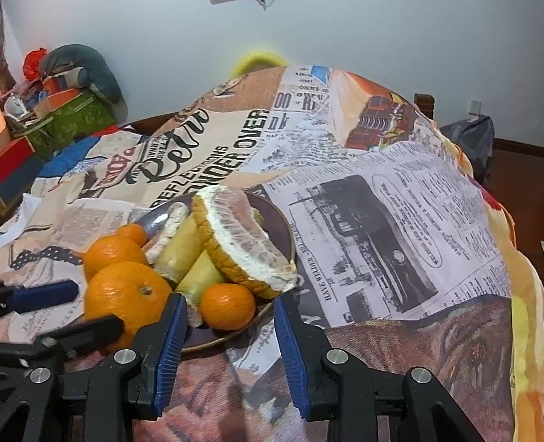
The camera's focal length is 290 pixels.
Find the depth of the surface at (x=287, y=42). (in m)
around 1.264 meters
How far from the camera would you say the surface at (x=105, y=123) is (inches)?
around 59.3 inches
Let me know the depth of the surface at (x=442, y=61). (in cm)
around 117.4 centimeters
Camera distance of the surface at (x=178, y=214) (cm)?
around 28.4 centimeters
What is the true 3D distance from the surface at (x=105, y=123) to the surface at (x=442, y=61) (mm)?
around 2011 millimeters
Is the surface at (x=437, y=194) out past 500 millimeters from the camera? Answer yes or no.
no
